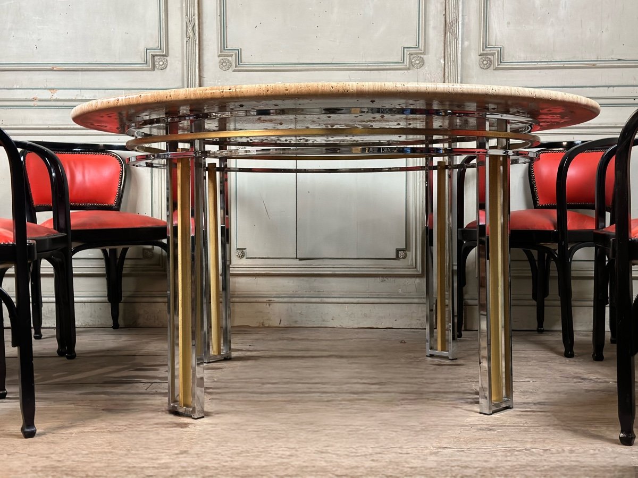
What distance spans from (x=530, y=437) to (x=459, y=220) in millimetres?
1200

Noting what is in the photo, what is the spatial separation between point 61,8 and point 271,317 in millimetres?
1517

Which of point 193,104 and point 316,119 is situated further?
point 316,119

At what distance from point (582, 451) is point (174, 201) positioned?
3.05 ft

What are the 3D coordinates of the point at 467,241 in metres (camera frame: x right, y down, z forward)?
(0.50, 0.01, 2.16)

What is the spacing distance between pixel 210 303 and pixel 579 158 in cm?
144

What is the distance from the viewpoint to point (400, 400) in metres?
1.50

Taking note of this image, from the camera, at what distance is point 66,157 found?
243 cm

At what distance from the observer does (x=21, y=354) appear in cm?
128

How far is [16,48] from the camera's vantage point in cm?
261

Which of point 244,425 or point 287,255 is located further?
point 287,255

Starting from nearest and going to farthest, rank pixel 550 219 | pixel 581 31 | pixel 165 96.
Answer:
pixel 165 96
pixel 550 219
pixel 581 31

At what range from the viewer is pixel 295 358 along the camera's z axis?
6.51 ft

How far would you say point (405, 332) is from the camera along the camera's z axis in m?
2.48

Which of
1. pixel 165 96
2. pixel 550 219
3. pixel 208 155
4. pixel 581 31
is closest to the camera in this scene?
pixel 165 96

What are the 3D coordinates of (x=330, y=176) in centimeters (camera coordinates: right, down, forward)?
(5, -25, 260)

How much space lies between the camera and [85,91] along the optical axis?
261cm

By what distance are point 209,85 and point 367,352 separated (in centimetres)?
128

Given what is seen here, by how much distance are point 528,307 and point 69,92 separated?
6.74ft

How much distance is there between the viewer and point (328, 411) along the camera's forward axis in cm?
142

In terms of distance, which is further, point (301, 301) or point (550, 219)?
point (301, 301)

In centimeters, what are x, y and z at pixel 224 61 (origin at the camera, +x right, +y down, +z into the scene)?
(-38, -71, 257)

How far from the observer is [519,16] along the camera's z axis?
8.22 ft
